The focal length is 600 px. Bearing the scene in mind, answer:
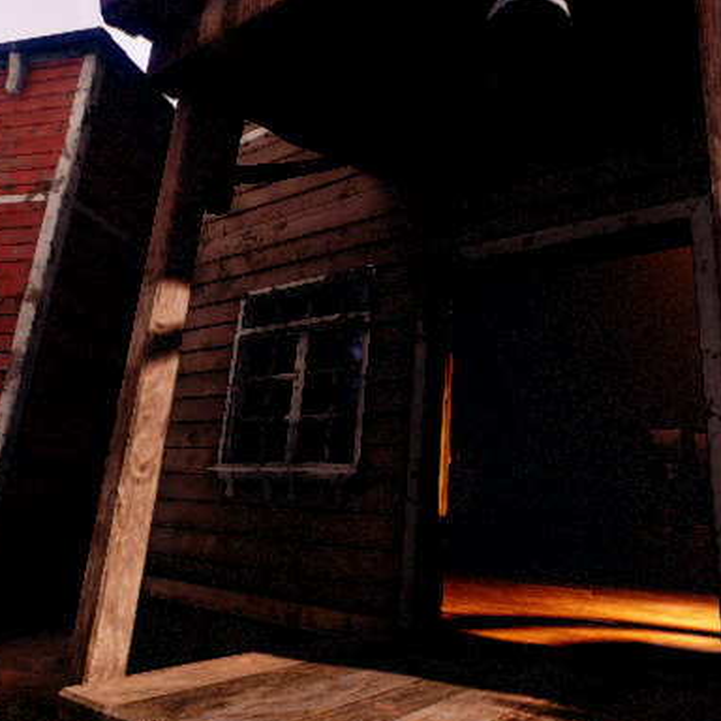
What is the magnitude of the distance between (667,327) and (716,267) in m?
7.00

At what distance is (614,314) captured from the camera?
30.5 ft

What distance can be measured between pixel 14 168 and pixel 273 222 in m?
4.26

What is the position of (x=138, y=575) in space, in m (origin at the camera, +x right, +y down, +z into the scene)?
(-0.86, 0.83, 2.42)

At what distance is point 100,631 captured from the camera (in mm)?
2286

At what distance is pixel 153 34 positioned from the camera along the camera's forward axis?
2.59 m

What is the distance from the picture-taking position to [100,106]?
7.70m

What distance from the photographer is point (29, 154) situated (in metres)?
7.49

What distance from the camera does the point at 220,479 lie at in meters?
4.79

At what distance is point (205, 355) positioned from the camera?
5.35m

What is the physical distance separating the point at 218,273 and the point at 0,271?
3.26m

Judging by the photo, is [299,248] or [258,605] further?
[299,248]

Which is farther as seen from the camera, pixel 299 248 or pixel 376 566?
pixel 299 248

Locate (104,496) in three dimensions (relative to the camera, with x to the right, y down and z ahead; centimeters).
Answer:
(-100, 53, 245)

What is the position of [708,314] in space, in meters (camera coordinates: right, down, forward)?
(1.70, -0.23, 2.83)

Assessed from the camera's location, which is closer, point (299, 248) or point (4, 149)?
point (299, 248)

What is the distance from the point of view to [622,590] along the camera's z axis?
6797 millimetres

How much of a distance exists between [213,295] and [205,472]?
5.20 feet

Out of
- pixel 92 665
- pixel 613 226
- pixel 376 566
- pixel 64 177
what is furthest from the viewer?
pixel 64 177

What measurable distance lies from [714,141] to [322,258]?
363 centimetres

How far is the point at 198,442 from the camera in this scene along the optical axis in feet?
16.7

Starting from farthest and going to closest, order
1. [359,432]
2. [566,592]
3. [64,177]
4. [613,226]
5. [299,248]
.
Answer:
[64,177], [566,592], [299,248], [359,432], [613,226]

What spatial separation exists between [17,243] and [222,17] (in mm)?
5839
